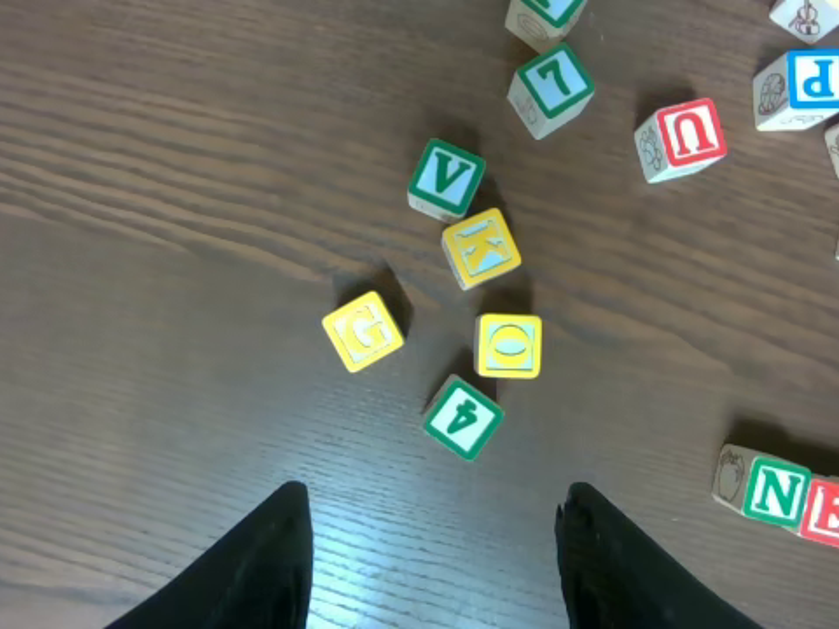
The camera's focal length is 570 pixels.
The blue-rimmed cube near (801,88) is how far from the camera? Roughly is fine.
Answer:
11 inches.
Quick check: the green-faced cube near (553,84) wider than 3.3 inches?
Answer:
No.
